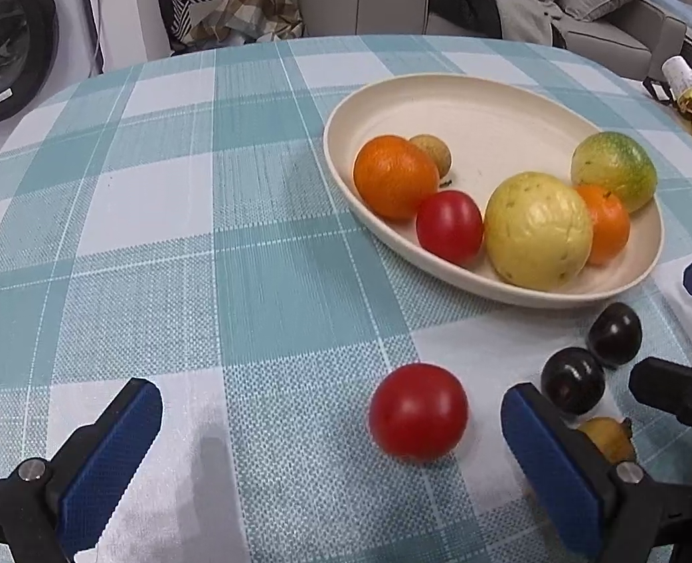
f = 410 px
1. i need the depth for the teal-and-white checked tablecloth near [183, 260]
Approximately 177 mm.
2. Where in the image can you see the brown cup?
Not in frame.
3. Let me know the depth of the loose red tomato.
Approximately 112 mm.
